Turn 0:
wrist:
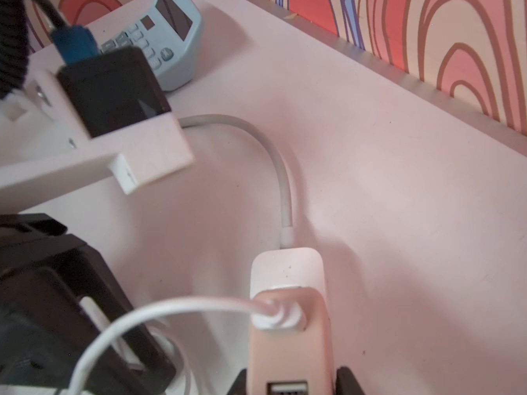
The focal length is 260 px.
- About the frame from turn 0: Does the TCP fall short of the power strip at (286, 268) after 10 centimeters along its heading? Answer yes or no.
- no
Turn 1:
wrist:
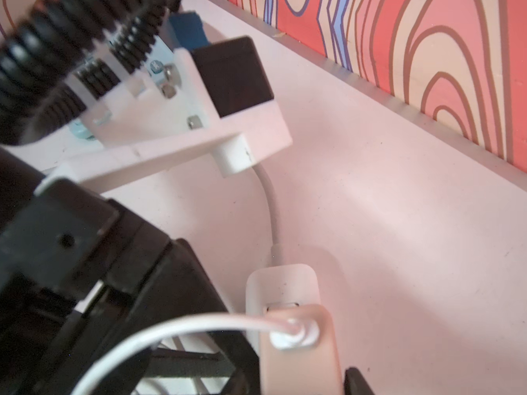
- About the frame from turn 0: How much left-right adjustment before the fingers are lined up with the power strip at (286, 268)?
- left 0.8 centimeters
